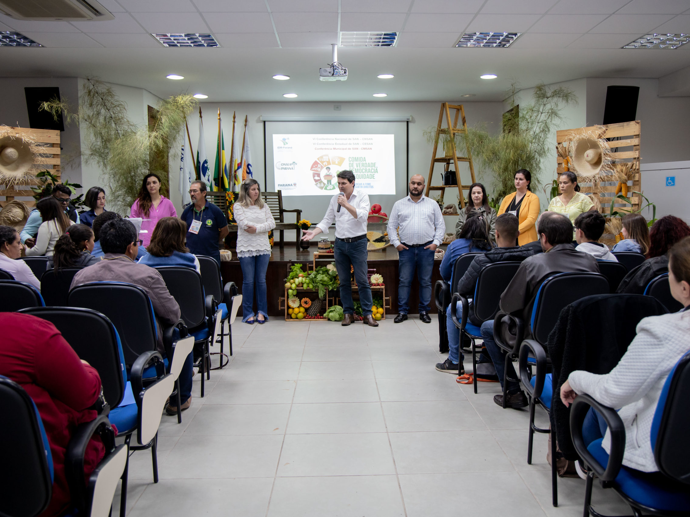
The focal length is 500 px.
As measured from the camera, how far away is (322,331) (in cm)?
486

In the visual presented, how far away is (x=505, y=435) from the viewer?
2621 mm

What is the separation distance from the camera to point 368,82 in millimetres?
7610

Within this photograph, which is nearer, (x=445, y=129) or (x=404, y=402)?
(x=404, y=402)

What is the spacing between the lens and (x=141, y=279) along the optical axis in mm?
2404

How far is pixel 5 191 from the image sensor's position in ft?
20.6

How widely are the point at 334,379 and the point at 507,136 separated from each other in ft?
17.4

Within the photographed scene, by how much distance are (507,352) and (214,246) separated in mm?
3129

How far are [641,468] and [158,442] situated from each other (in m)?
2.22

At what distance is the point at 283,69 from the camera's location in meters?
6.83

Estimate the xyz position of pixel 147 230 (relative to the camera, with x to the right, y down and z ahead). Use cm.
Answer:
(-192, -27, 490)

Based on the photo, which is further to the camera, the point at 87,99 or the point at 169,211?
the point at 87,99

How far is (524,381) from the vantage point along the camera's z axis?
7.49 feet

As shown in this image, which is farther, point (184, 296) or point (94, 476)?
point (184, 296)

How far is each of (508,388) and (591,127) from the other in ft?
15.6

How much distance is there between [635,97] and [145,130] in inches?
273

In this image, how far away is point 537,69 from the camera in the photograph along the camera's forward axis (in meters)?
6.68

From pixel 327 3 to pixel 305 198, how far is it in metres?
5.32

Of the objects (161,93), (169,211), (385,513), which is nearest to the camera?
(385,513)

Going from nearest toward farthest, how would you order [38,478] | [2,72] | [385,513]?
[38,478] < [385,513] < [2,72]

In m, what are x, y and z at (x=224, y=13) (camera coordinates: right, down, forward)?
(-1.11, -2.26, 4.62)

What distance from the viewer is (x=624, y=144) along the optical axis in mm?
6001

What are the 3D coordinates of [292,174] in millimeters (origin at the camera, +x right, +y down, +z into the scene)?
(-994, -1599, 9470)
